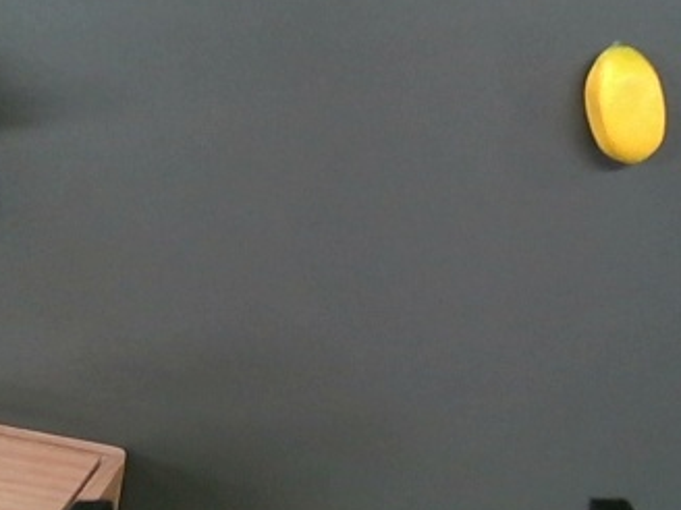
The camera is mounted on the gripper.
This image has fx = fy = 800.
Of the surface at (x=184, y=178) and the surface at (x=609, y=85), the surface at (x=184, y=178) is lower.
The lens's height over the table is 59.4 cm.
